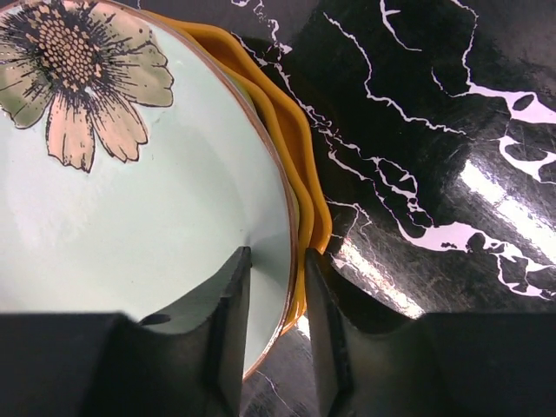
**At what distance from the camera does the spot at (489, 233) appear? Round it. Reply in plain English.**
The camera sees the spot at (489, 233) at a depth of 15 cm.

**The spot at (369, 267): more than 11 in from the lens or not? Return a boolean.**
false

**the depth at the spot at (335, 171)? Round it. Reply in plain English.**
The spot at (335, 171) is at a depth of 17 cm.

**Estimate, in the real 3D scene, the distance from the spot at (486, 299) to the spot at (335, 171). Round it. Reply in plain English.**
In the real scene, the spot at (486, 299) and the spot at (335, 171) are separated by 9 cm, point to point.

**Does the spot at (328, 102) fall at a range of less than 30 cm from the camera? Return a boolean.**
true

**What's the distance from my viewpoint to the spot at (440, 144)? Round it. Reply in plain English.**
From where the picture was taken, the spot at (440, 144) is about 15 cm away.

